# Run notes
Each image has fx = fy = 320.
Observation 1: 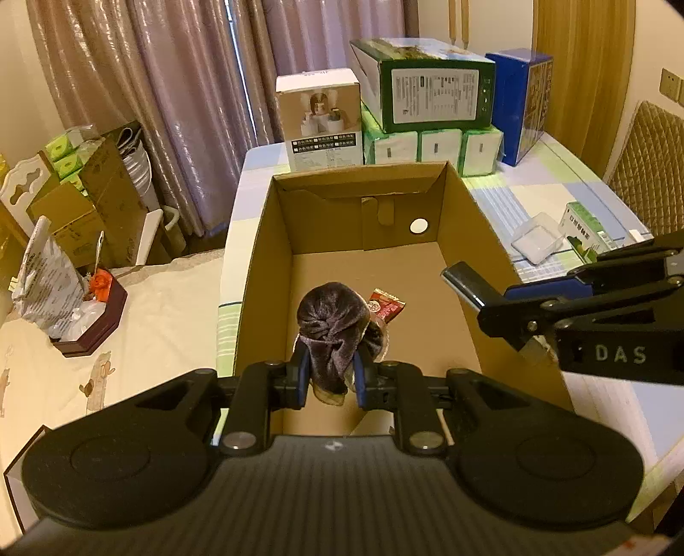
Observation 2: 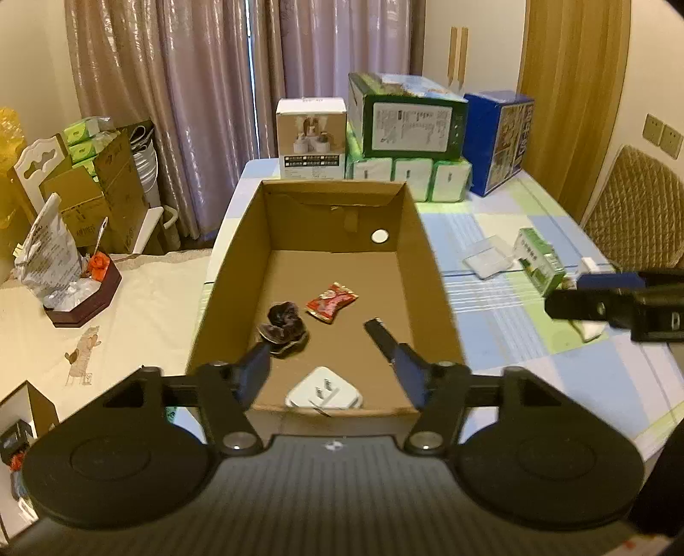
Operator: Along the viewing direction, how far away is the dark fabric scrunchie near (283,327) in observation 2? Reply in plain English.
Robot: Roughly 367 mm from the viewpoint.
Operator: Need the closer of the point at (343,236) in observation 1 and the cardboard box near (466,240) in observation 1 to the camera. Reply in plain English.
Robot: The cardboard box near (466,240) in observation 1 is the nearer one.
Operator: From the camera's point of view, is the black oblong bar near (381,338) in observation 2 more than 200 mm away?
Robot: yep
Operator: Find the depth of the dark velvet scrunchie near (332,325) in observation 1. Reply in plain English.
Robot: The dark velvet scrunchie near (332,325) in observation 1 sits about 145 mm away.
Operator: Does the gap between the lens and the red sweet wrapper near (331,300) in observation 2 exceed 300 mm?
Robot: yep
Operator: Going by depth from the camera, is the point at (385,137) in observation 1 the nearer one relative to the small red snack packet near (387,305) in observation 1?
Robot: nope
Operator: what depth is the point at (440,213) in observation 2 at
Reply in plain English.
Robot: I'd say 622 mm.
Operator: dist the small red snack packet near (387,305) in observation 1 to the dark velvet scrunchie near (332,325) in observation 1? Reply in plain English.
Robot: Just about 230 mm.
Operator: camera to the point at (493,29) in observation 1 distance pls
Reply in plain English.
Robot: It's about 667 mm away.
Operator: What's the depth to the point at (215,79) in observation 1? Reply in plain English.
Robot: About 1212 mm.
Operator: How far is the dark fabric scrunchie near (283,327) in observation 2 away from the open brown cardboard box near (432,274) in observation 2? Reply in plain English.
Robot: It's about 179 mm.
